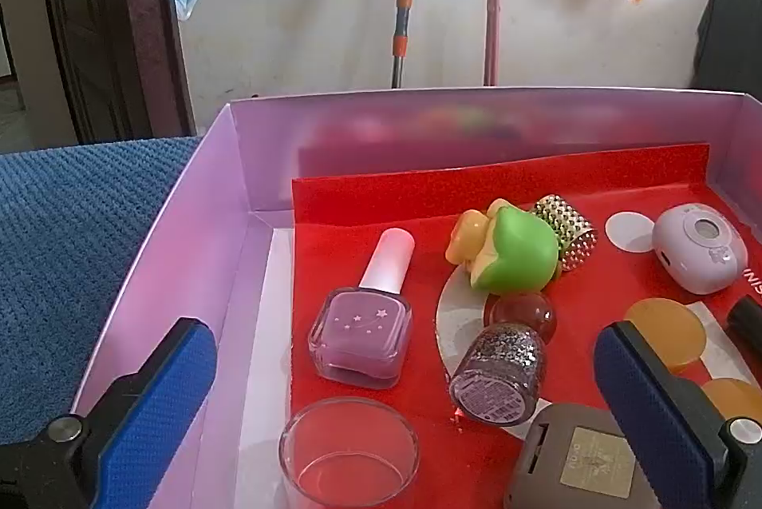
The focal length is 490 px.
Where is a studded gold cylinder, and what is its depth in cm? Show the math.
Pixel: (566, 230)
Edge pixels: (549, 195), (582, 264)
Size in pixels = √((582 - 549)² + (264 - 195)²) = 76 px
True size ≈ 3.7 cm
Distance = focal length · true size / size in pixels = 490 · 3.7 / 76 = 23.9 cm
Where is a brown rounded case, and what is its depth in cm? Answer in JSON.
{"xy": [582, 478], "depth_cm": 12.0}
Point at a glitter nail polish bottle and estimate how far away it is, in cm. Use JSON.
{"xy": [499, 370], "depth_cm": 15.0}
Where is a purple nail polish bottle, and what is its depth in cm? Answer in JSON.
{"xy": [363, 334], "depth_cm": 17.5}
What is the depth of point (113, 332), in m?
0.111
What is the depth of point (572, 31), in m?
1.264
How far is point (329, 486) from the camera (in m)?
0.139
